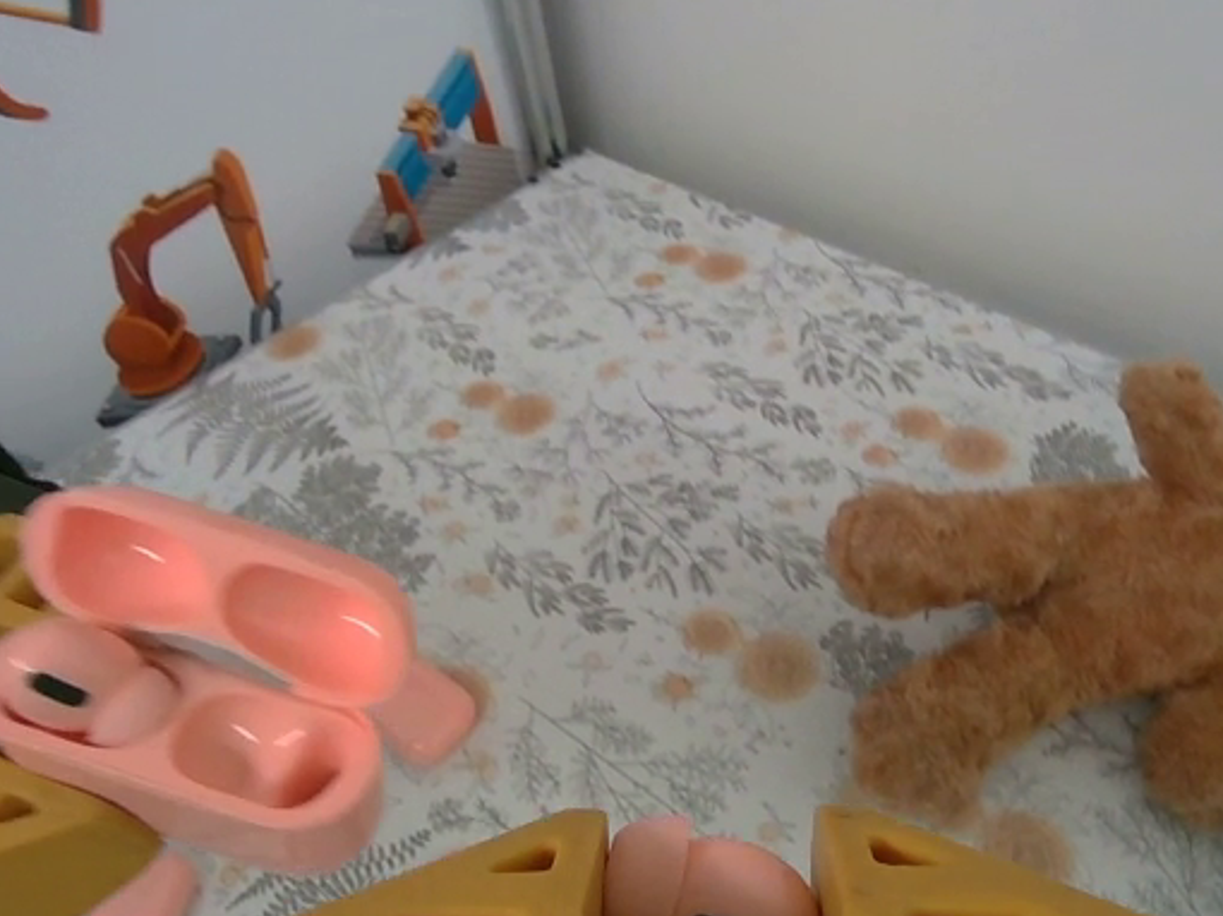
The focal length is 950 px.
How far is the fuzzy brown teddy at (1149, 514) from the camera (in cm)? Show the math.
Physical span ≈ 19.5 cm
Edge pixels: (1149, 363), (1149, 790)
Apparent span = 790 - 363 = 427 px
Depth = focal length × physical span / apparent span = 950 × 19.5 / 427 = 43.4 cm
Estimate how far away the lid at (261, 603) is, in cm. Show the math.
Physical span ≈ 6.0 cm
Edge pixels: (25, 521), (412, 656)
Apparent span = √((412 - 25)² + (656 - 521)²) = 410 px
Depth = focal length × physical span / apparent span = 950 × 6.0 / 410 = 13.9 cm
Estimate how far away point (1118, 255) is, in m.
0.622
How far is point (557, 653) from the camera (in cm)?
50.8
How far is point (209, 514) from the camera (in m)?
0.139
